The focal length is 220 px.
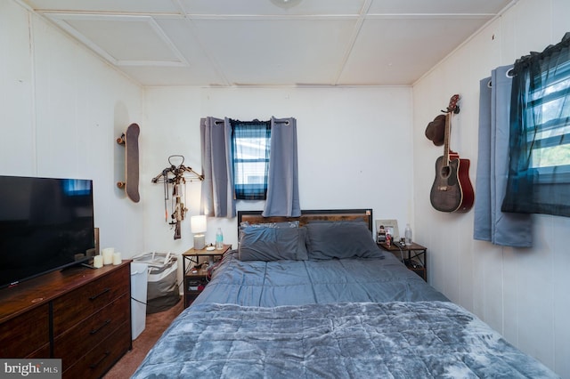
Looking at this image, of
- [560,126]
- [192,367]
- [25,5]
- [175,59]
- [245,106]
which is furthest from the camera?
[245,106]

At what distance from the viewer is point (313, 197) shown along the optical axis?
284 cm

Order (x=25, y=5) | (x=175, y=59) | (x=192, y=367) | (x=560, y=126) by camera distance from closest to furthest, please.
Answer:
1. (x=192, y=367)
2. (x=560, y=126)
3. (x=25, y=5)
4. (x=175, y=59)

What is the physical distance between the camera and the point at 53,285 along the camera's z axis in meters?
1.35

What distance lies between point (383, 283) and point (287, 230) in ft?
3.42

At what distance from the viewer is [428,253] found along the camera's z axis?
2.57 m

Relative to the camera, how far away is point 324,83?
8.95ft

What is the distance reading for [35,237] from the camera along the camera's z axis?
134 centimetres

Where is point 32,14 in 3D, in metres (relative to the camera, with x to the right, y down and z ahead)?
(-1.80, -1.25, 1.58)

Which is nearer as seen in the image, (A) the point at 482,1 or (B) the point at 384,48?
(A) the point at 482,1

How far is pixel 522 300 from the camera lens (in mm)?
1533

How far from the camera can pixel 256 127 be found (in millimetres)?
2738

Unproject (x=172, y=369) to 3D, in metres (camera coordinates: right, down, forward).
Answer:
(-0.43, 0.69, 0.85)

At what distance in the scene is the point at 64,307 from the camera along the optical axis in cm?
130

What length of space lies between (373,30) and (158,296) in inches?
128

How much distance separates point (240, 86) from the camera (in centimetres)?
277

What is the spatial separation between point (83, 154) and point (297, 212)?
2.14 metres

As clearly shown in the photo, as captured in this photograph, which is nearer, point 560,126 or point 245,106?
point 560,126

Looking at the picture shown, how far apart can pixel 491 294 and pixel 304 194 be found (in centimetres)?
193

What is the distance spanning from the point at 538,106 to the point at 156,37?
9.14ft

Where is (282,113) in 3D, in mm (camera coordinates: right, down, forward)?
(-28, -961, 2793)

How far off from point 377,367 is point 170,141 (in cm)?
294

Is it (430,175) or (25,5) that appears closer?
(25,5)
